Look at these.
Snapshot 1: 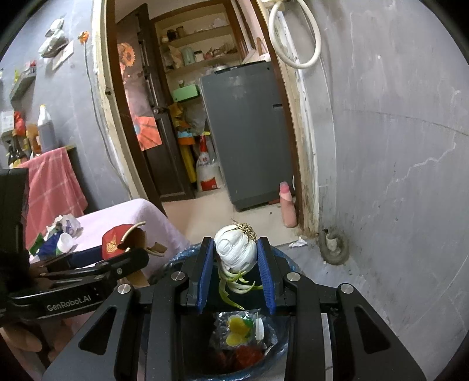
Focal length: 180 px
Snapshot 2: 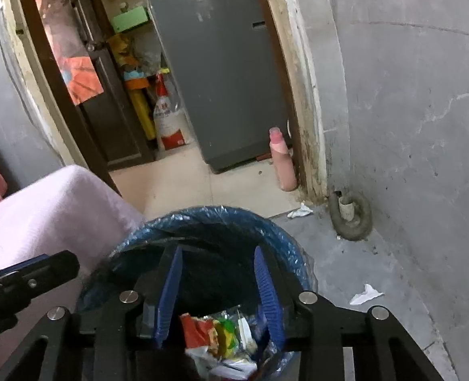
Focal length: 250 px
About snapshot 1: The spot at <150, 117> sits 126 centimeters from the camera.
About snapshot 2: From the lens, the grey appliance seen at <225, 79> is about 90 centimeters away.
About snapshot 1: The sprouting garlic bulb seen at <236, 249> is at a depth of 11 centimeters.
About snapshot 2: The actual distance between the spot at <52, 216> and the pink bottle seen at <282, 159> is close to 74 centimeters.
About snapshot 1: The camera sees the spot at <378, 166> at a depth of 37 centimeters.
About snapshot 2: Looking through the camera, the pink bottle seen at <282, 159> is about 85 centimeters away.
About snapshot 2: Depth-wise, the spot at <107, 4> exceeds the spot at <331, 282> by 63 centimeters.
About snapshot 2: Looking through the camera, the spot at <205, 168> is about 121 centimeters away.
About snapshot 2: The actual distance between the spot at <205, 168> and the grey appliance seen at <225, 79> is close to 46 centimeters.
